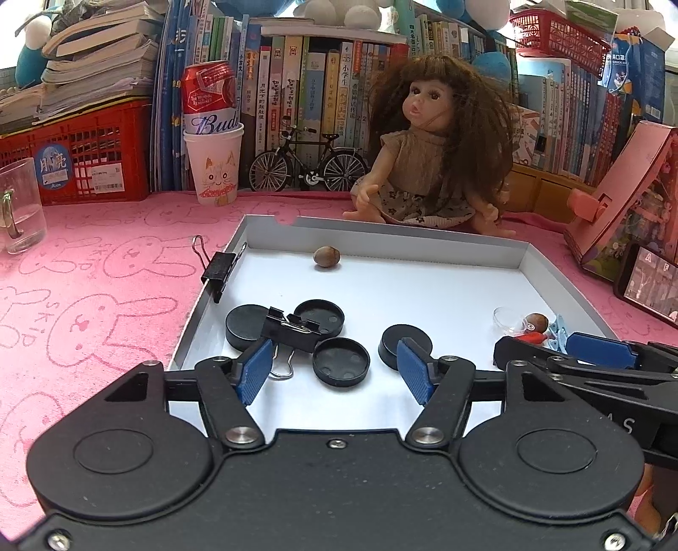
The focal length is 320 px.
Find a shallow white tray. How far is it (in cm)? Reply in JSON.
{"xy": [424, 293], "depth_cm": 26.1}
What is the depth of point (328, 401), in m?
0.162
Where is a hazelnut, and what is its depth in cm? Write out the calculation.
Location: (326, 257)
Endpoints: (313, 257), (340, 257)
Size in pixels = 340 − 313 = 27 px
Actual size ≈ 2.4 cm
Depth = focal length × actual size / size in pixels = 320 × 2.4 / 27 = 28.4 cm
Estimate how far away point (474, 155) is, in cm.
32.9
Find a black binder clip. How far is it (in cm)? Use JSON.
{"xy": [290, 329], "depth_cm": 17.5}
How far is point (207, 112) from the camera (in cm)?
30.9
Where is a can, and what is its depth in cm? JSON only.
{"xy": [209, 95], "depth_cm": 30.0}
